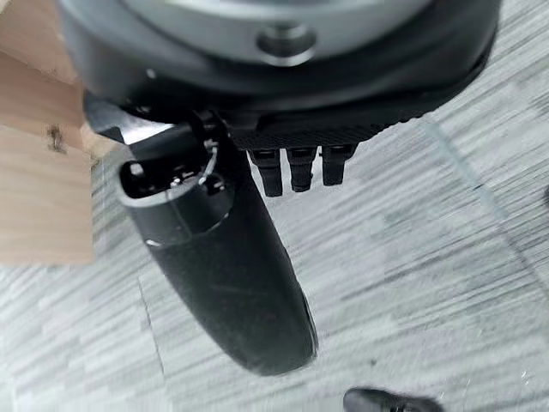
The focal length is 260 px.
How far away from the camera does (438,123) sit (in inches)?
21.60

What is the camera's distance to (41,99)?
870 mm

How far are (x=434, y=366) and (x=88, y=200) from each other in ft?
3.594

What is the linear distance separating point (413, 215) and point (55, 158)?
1.067m

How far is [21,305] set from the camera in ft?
3.927

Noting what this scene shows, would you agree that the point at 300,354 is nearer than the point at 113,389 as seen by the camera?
Yes

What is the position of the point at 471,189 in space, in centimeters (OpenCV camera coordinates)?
(38.7, -4.7, 50.8)

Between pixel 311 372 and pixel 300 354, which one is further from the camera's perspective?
pixel 311 372

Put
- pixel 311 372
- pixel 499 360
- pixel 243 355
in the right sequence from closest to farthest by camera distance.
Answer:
pixel 243 355 < pixel 499 360 < pixel 311 372

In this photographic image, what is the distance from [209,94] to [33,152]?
3.488 ft

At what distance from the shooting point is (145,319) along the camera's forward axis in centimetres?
85.1

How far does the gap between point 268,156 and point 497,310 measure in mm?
581

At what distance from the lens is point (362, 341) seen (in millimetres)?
562

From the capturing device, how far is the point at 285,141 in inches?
2.69

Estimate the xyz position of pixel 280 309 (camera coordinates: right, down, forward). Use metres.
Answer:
(0.003, 0.028, 0.078)

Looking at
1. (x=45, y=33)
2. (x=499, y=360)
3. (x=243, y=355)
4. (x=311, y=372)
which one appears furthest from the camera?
(x=45, y=33)

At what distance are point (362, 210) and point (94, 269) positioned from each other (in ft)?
3.216

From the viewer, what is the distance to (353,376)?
1.842 feet

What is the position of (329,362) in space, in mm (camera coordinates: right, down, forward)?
(129, 332, 585)

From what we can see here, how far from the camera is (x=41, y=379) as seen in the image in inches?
41.89

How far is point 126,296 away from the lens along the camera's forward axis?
0.900 metres

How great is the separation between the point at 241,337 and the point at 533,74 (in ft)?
2.394

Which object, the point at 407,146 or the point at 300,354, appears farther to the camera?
the point at 407,146
